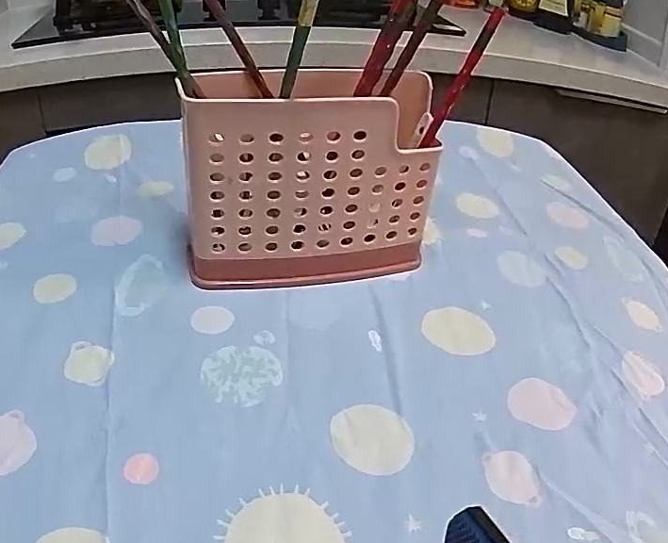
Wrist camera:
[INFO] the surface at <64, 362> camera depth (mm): 341
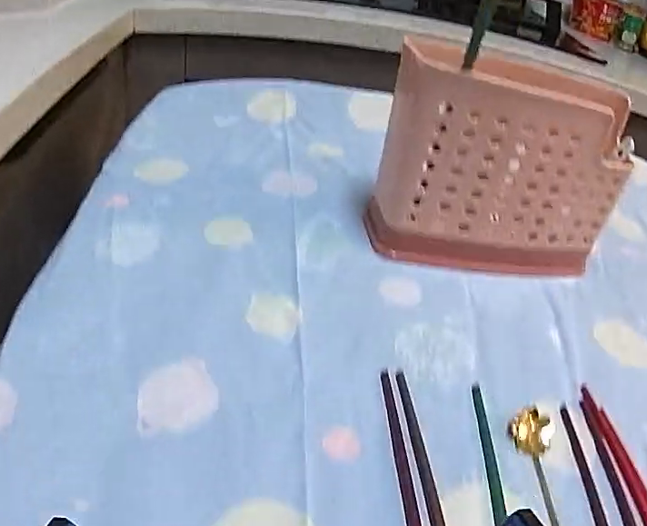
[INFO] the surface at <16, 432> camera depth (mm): 242
